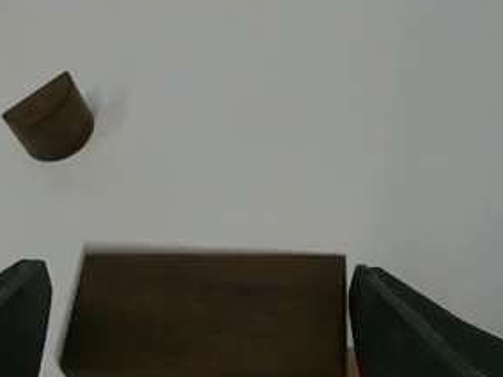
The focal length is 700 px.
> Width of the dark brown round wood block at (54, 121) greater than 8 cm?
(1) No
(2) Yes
1
